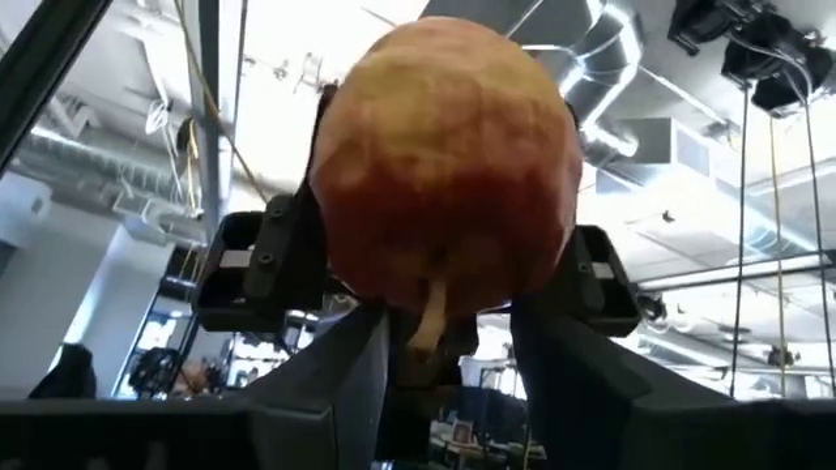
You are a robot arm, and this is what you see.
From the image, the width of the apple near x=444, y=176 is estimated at 6.6cm.
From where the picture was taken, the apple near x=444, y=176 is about 8.7cm away.
